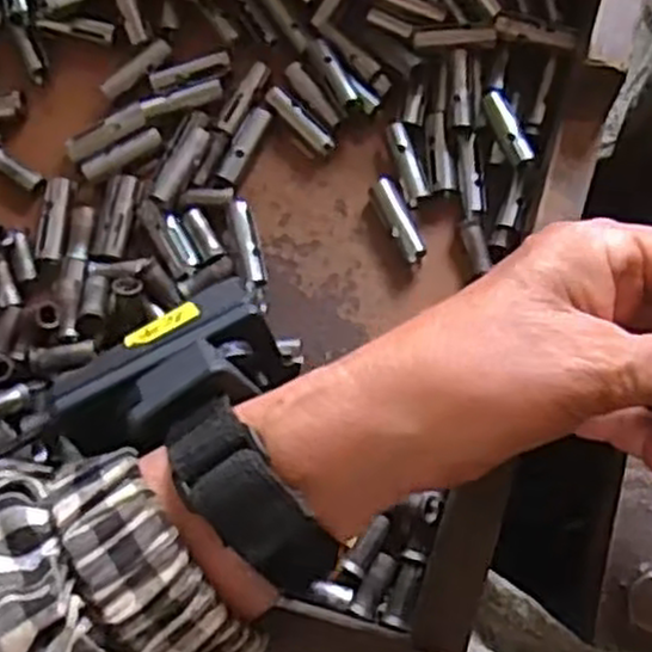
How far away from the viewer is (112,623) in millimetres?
245

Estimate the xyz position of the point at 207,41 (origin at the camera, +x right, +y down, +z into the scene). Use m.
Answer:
(-0.054, -0.130, 0.416)

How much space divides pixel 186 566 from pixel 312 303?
0.534 ft

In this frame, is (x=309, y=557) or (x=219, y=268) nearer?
(x=309, y=557)

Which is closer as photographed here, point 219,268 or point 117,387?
point 117,387

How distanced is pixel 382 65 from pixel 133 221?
12.9 centimetres

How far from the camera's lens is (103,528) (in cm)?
24.8

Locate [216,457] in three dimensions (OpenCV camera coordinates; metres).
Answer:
(-0.029, 0.036, 0.251)

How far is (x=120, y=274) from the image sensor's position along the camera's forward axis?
0.383 metres

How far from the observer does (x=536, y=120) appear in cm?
39.4

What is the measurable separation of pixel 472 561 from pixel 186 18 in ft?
0.895

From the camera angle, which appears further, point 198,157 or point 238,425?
point 198,157

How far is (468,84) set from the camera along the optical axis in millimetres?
397

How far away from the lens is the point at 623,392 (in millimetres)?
255

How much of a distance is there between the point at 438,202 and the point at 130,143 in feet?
0.452

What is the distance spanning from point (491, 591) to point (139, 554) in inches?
7.23

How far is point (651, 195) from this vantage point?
0.392 metres

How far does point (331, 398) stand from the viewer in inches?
10.05

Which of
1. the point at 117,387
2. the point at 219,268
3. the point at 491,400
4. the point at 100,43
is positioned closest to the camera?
the point at 491,400

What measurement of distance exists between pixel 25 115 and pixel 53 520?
0.229 metres

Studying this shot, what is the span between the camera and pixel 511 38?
1.290 ft

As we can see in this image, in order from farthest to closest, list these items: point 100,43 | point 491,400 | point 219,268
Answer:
1. point 100,43
2. point 219,268
3. point 491,400

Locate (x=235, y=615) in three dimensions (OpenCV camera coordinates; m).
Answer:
(-0.025, 0.082, 0.266)
